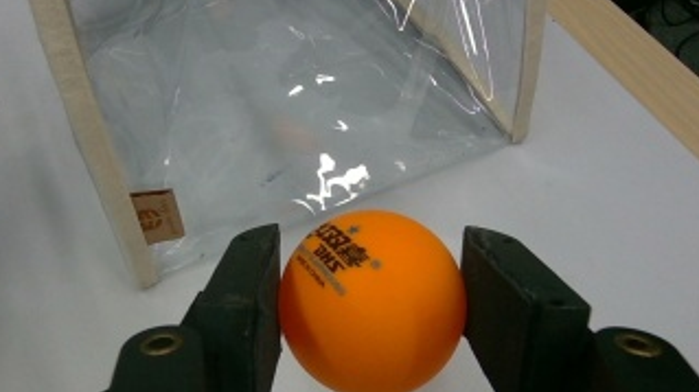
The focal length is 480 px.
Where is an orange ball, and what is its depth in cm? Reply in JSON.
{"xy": [369, 290], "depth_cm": 7.0}
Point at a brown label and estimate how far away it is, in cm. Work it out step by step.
Pixel: (154, 202)
Edge pixels: (138, 221), (176, 209)
Span in the image = √((176 - 138)² + (221 - 209)²) = 40 px
Real span ≈ 1.7 cm
Depth = focal length · real span / span in the image = 480 · 1.7 / 40 = 20.4 cm
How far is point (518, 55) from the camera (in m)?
0.271
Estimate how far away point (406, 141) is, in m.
0.302
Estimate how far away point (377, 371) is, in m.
0.074
